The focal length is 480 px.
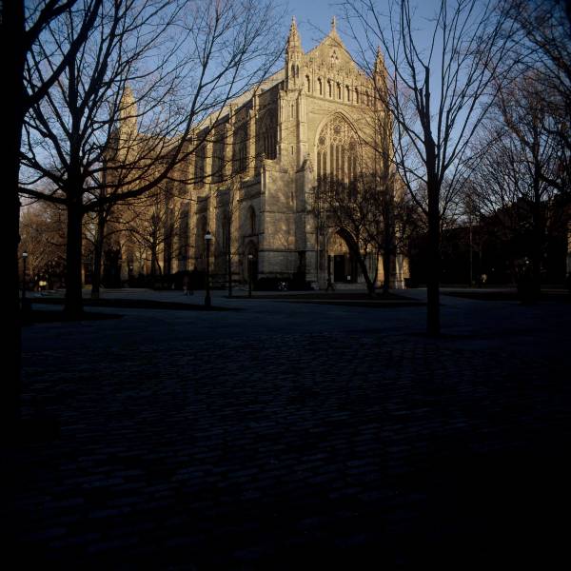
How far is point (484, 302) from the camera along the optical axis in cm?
2347

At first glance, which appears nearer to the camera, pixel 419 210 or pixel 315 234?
pixel 419 210

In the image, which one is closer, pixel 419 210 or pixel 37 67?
pixel 37 67

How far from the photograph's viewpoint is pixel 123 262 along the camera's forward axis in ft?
214

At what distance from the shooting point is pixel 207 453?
323 centimetres

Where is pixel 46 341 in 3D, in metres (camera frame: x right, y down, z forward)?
(-4.49, 1.05, 9.08)

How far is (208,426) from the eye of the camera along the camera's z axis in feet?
12.6

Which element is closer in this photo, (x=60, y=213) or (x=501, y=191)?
(x=501, y=191)

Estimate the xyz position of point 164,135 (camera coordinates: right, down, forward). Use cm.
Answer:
(-291, -360, 1160)

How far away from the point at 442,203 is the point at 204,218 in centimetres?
3118

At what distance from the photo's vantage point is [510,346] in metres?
8.18

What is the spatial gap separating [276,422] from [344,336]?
5920 mm

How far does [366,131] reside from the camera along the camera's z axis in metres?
45.0

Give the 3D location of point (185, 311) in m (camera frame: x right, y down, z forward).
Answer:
(-3.66, 0.95, 17.62)

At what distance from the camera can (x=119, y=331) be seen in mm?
10797

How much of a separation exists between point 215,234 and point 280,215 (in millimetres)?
11262

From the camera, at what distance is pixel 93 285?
27.5 m

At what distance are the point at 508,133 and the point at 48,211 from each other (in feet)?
140

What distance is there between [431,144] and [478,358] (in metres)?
5.02

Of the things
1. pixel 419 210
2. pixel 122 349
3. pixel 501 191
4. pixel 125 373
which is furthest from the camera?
pixel 419 210

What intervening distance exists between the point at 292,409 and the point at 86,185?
2328cm

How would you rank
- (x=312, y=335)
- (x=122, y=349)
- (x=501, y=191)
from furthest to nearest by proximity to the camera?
1. (x=501, y=191)
2. (x=312, y=335)
3. (x=122, y=349)

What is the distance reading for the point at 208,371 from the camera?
20.2 ft
